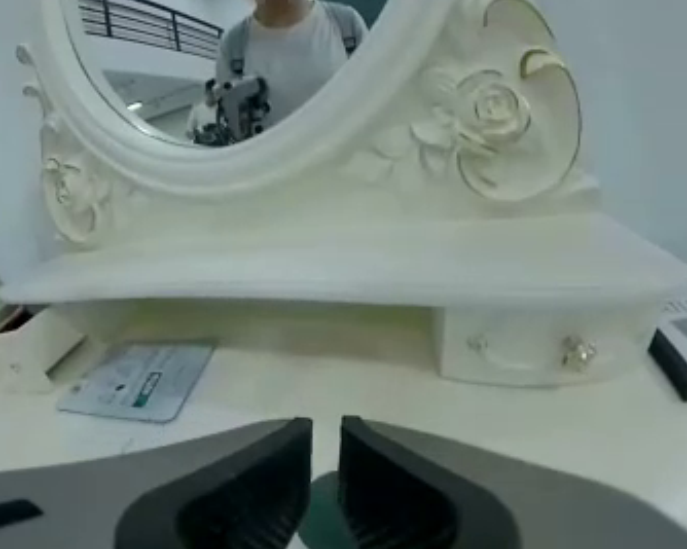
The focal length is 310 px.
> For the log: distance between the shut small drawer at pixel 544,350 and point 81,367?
430 mm
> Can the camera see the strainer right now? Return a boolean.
false
